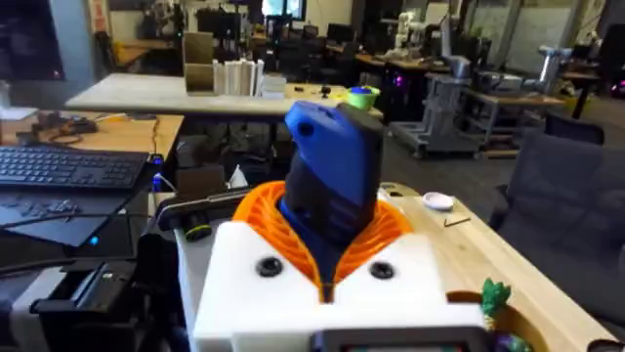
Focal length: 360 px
distance camera to the point at column 439, row 127: 367 cm
measured depth of the point at column 128, row 110: 163 cm
camera depth of the point at column 207, row 58: 207 cm
deeper of the point at column 94, row 136 and the point at column 255, row 157: the point at column 255, row 157
